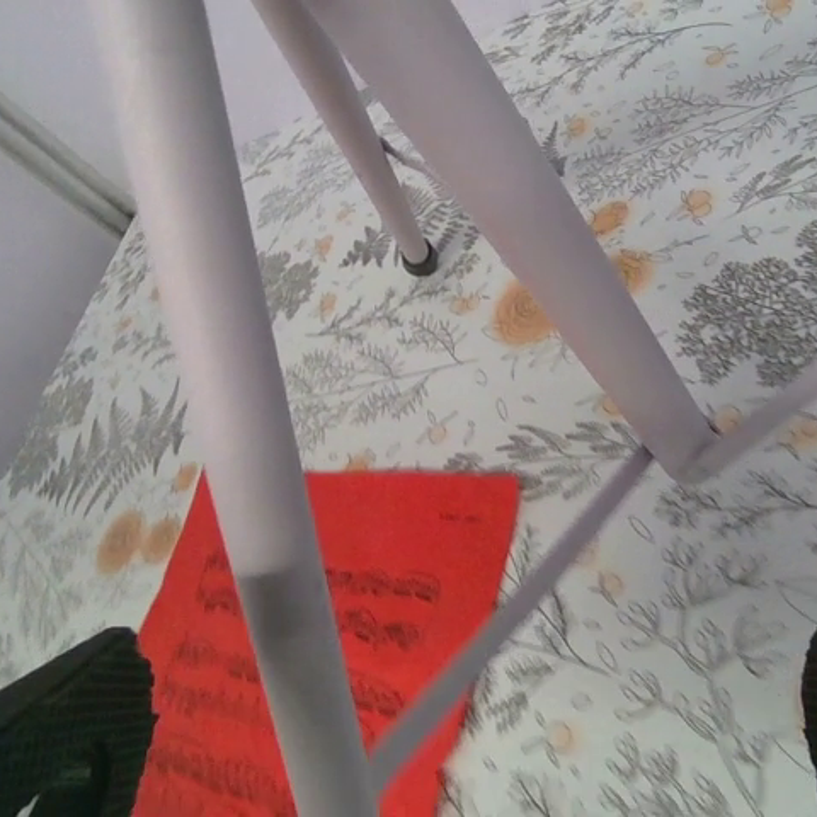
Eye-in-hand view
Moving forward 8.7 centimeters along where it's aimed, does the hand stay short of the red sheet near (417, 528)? yes
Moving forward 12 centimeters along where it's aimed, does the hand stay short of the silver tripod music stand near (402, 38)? no
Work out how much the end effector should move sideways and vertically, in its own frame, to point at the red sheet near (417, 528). left: 2.9 centimeters, then down: 11.2 centimeters
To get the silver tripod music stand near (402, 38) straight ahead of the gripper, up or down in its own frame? up
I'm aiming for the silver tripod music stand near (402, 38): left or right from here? left
